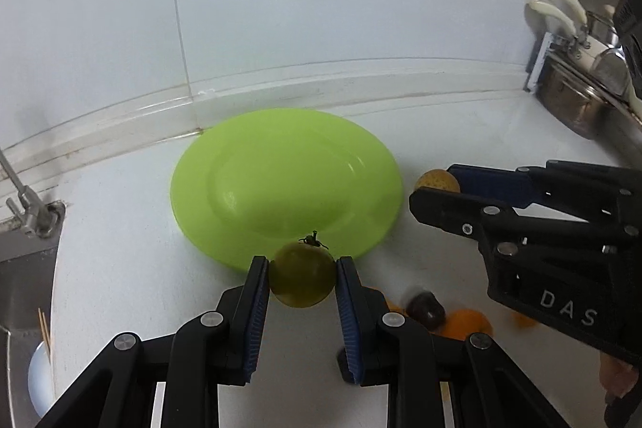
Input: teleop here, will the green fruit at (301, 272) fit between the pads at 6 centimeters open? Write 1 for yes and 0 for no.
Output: 1
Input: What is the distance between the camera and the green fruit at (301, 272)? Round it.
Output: 11 centimeters.
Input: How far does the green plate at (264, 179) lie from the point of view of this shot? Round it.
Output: 29 centimeters.
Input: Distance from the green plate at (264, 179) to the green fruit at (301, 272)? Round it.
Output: 19 centimeters.
